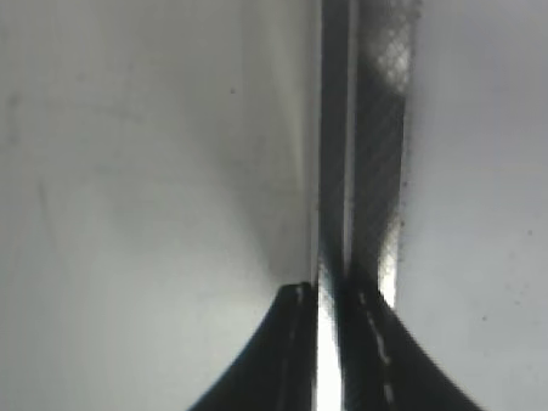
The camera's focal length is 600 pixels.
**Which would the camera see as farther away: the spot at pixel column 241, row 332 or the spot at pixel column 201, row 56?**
The spot at pixel column 241, row 332.

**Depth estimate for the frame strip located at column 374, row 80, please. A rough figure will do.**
~4 in.

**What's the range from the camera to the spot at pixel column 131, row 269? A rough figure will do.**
~5 in.

